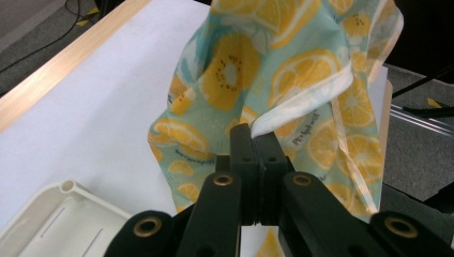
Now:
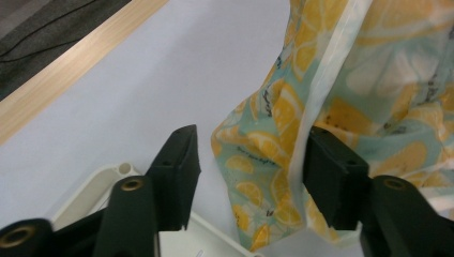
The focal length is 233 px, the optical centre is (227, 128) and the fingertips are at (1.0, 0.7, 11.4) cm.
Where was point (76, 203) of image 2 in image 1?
[18, 226]
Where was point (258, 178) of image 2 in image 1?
[197, 178]
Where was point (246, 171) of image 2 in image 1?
[187, 174]
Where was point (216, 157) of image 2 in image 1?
[160, 164]
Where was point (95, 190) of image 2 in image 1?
[40, 212]
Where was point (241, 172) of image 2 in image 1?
[182, 175]
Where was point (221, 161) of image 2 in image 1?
[164, 166]
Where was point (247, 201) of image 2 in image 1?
[189, 201]
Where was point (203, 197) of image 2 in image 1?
[151, 205]
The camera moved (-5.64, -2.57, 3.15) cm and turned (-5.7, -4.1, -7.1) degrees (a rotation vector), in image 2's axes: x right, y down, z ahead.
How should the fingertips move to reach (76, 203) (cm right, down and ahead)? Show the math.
In image 1: (18, 226)
Lens distortion: small
With the camera's turn undone = (18, 226) rotated by (5.7, 4.1, 7.1) degrees = (44, 172)
Shift in x = 44 - 76 = -32 px
Pixels from centre = 44 - 227 = -183 px
Depth = (focal length * move right - pixels from centre * move ahead) / shift = (233 * (-5.64) - (-183) * 3.15) / (-32) = (-1314.12 - (-576.45)) / (-32) = -737.67 / (-32) = 23.1 cm
Right of the camera ≈ -15.1 cm
Down from the camera ≈ 7.6 cm
From the fingertips = (right, down, depth) - fingertips = (-15.1, 7.6, 23.1) - (1.0, 0.7, 11.4) = (-16.1, 6.9, 11.7) cm
Between the fingers? no
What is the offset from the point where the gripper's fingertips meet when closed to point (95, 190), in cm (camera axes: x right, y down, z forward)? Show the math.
In image 1: (40, 212)
Lens distortion: small
With the camera's turn undone = (40, 212) rotated by (5.7, 4.1, 7.1) degrees = (63, 162)
Shift in x = 63 - 95 = -32 px
Pixels from centre = 63 - 227 = -164 px
Depth = (focal length * move right - pixels from centre * move ahead) / shift = (233 * (-5.64) - (-164) * 3.15) / (-32) = (-1314.12 - (-516.6)) / (-32) = -797.52 / (-32) = 24.9 cm
Right of the camera = (x - centre x) * depth / focal length = (95 - 227) * 24.9 / 233 = -14.1 cm
Down from the camera = (y - centre y) * depth / focal length = (190 - 128) * 24.9 / 233 = 6.6 cm
From the fingertips = (right, down, depth) - fingertips = (-14.1, 6.6, 24.9) - (1.0, 0.7, 11.4) = (-15.1, 5.9, 13.5) cm
Between the fingers? no
